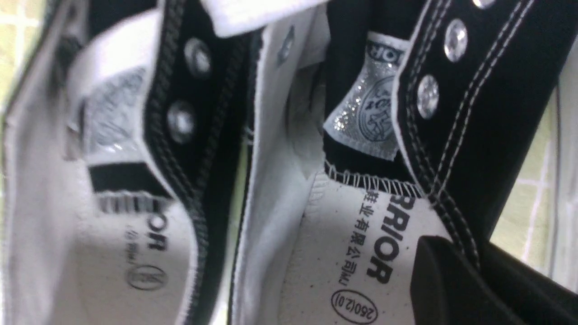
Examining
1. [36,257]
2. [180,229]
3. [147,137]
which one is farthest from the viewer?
[180,229]

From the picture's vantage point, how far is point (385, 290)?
144 mm

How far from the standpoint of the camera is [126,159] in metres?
0.099

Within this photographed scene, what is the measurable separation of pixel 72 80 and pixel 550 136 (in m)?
0.184

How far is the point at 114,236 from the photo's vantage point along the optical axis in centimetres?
17.1

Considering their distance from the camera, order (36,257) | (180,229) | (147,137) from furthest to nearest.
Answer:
(180,229) → (36,257) → (147,137)

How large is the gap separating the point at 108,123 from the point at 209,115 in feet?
0.081

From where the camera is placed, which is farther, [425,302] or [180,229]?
[180,229]

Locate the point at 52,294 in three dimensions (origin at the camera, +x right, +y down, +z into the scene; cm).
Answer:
(-8.8, 4.7, 15.1)

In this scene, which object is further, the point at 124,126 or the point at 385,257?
the point at 385,257

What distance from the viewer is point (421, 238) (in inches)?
4.45

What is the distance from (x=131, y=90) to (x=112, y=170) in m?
0.020

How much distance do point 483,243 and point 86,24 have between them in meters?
0.115

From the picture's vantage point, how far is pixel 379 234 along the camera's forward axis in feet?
0.466

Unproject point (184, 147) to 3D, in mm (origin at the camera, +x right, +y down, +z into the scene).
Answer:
(-25, -5, 97)

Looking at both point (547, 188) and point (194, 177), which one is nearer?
point (194, 177)

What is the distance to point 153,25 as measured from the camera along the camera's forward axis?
9.6 cm

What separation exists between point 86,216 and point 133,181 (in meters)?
0.087

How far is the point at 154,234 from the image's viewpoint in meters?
0.171

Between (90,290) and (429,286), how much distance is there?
0.471ft

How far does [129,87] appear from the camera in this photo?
0.099 metres

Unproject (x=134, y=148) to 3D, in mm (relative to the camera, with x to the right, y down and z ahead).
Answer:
(-38, -5, 99)

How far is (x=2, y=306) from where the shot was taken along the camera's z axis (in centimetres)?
12.5
